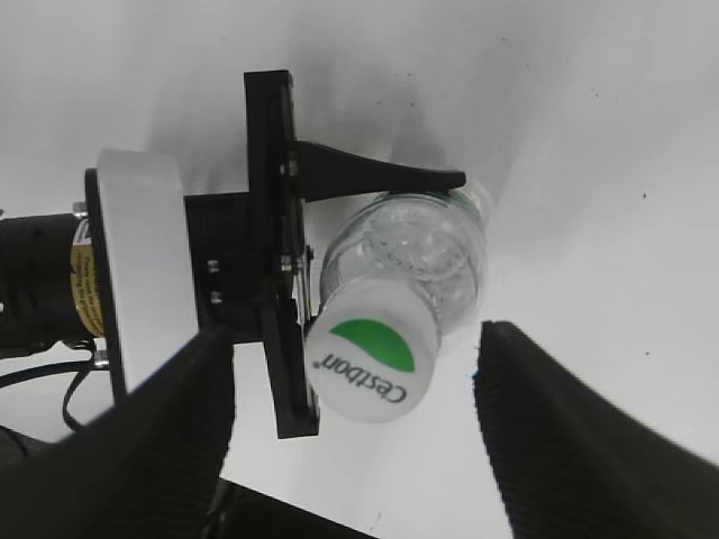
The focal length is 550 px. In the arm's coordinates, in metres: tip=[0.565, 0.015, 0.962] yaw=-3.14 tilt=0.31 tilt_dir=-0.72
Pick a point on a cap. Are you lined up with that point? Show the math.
Cap: pixel (371, 366)
Spot straight below the gripper: (365, 349)
Offset right in the image ≈ 0.001 m
Offset up in the image ≈ -0.004 m
Image right, in the arm's axes = (cos(yaw), sin(yaw)) = (cos(-3.14), sin(-3.14)) = (-1.000, -0.002)
Image up, in the arm's axes = (-sin(yaw), cos(yaw)) = (0.002, -1.000)
Move = offset right × image right + offset up × image up = 0.001 × (-1.000, -0.002) + (-0.004) × (0.002, -1.000) = (-0.001, 0.004) m
New position = tip + move = (0.565, 0.015) + (-0.001, 0.004) = (0.564, 0.019) m
Length of the move = √((-0.001)² + 0.004²) = 0.004 m
Lined up (within 0.02 m)? 0.004 < 0.02, so yes
